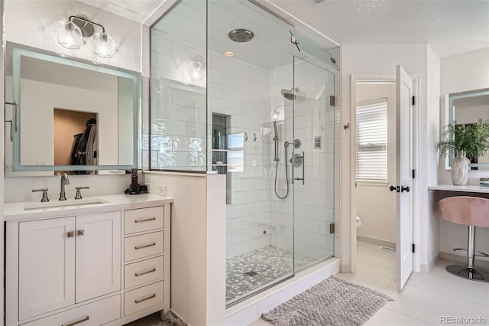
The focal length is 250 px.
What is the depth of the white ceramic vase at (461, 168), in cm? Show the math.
Endpoints: (461, 151), (458, 185)
Actual size ≈ 38.4 cm
Size in pixels = √((461 − 458)² + (185 − 151)²) = 34 px
Depth = focal length × actual size ÷ size in pixels = 250 × 38.4 ÷ 34 = 282.4 cm
